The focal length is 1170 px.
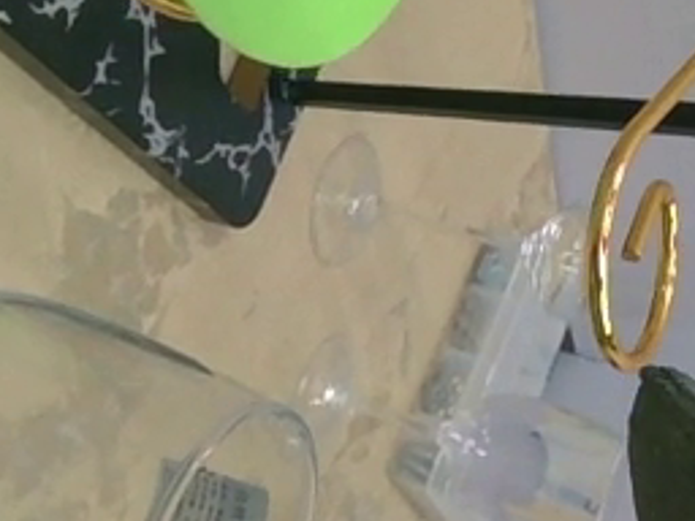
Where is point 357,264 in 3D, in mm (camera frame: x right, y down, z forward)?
(6, 1, 691)

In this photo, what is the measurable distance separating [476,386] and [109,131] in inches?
17.78

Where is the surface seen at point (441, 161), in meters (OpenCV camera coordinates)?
(0.062, -0.066, 0.769)

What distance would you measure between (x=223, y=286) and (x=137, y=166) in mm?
102

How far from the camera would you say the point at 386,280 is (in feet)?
2.40

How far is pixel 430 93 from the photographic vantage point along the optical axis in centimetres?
48.7

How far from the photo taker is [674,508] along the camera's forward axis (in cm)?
12.7

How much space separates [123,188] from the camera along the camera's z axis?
483 mm

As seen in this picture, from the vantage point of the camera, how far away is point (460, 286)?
2.764ft

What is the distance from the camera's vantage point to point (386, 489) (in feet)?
2.69

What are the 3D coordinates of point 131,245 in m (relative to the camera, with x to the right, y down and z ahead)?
(-0.092, -0.007, 0.498)

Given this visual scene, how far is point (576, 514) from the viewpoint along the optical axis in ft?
1.97

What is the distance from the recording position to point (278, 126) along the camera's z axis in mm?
538

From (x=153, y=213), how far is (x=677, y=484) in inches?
15.73

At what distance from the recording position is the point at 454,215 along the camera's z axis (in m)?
0.81
